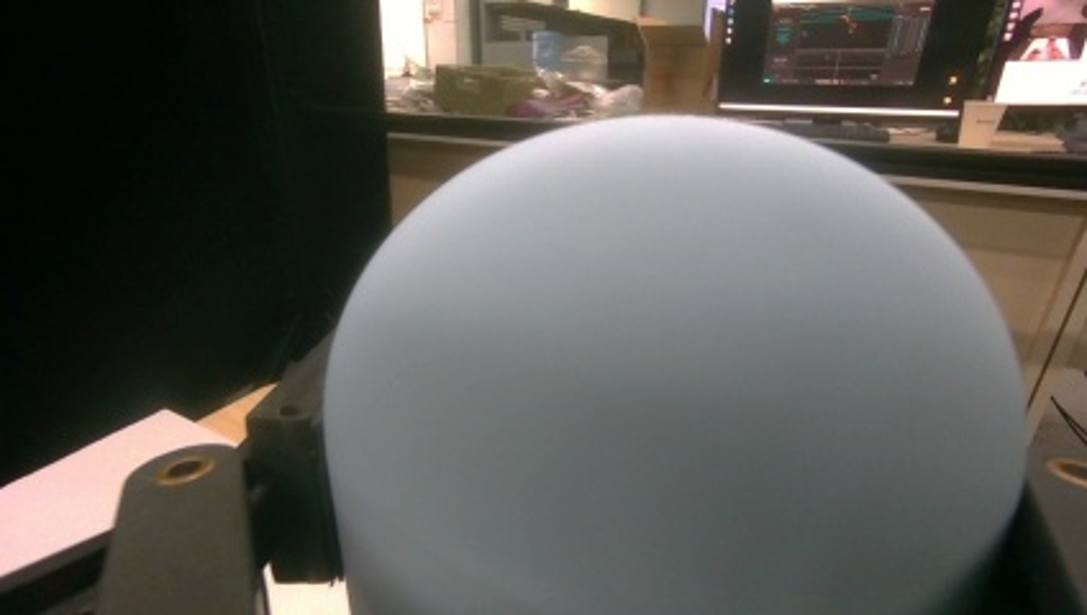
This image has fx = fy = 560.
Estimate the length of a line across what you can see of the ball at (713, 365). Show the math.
Real span ≈ 8.5 cm
Opposite edges: (331, 365), (1016, 365)
Apparent span = 1016 − 331 = 685 px
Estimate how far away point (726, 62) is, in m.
1.549
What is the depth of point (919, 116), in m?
1.417
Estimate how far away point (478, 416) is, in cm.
6.3
